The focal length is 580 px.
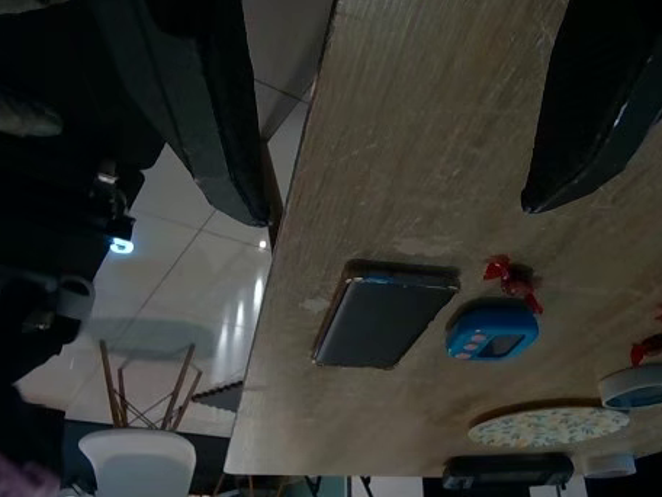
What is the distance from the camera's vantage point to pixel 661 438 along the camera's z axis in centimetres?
84.1

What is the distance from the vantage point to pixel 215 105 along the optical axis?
75 mm

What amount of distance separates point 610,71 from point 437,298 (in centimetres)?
32.1

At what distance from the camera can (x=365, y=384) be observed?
23.19 inches

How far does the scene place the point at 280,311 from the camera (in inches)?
16.46

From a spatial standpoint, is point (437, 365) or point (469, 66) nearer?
point (469, 66)

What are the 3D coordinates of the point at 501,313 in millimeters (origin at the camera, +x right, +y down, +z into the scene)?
(124, 48, 413)

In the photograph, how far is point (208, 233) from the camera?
5.448ft

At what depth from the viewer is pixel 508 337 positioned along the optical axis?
42.6 cm

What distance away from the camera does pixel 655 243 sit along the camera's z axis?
34.3cm

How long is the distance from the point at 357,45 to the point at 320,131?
0.168 feet

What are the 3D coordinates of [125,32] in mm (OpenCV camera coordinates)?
(-23, -24, 67)

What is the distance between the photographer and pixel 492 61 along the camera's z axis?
0.222 meters

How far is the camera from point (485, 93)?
237mm

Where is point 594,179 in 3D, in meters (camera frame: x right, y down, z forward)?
(0.040, -0.010, 0.088)

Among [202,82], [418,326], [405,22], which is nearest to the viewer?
[202,82]

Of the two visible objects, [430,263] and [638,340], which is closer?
[430,263]

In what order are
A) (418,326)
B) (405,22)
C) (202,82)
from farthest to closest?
(418,326) → (405,22) → (202,82)

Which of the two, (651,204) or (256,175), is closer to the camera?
(256,175)

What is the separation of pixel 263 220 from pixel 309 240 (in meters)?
0.232

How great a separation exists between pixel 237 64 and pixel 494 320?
0.365m

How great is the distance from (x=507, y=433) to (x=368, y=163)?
1.964 feet

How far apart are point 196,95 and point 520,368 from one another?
531mm
